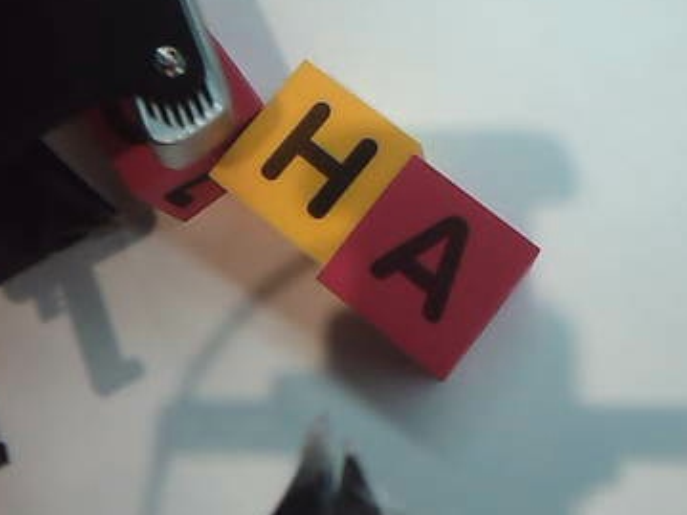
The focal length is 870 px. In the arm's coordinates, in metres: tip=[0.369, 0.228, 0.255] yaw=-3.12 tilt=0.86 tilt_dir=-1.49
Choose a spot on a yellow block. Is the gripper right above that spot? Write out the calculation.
Yellow block: pixel (314, 186)
Going straight down, the gripper lands at: (433, 436)
Error right in the picture ≈ -0.037 m
Error up in the picture ≈ 0.076 m
Picture right, in the arm's axes = (cos(yaw), sin(yaw)) = (cos(-3.12), sin(-3.12)) = (-1.000, -0.022)
Picture up, in the arm's axes = (-sin(yaw), cos(yaw)) = (0.022, -1.000)
Move = error right * picture right + error up * picture up = -0.037 * (-1.000, -0.022) + 0.076 * (0.022, -1.000) = (0.039, -0.075) m
New position = tip + move = (0.369, 0.228) + (0.039, -0.075) = (0.408, 0.153) m
Distance to move = sqrt(0.039^2 + (-0.075)^2) = 0.085 m
Lined up (within 0.02 m)? 0.085 >= 0.02, so no
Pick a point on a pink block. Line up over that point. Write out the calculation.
Pink block: pixel (429, 265)
Going straight down, the gripper lands at: (433, 436)
Error right in the picture ≈ 0.000 m
Error up in the picture ≈ 0.051 m
Picture right, in the arm's axes = (cos(yaw), sin(yaw)) = (cos(-3.12), sin(-3.12)) = (-1.000, -0.022)
Picture up, in the arm's axes = (-sin(yaw), cos(yaw)) = (0.022, -1.000)
Move = error right * picture right + error up * picture up = 0.000 * (-1.000, -0.022) + 0.051 * (0.022, -1.000) = (0.001, -0.051) m
New position = tip + move = (0.369, 0.228) + (0.001, -0.051) = (0.370, 0.177) m
Distance to move = sqrt(0.001^2 + (-0.051)^2) = 0.051 m
Lined up before moving (within 0.02 m)? 0.051 >= 0.02, so no
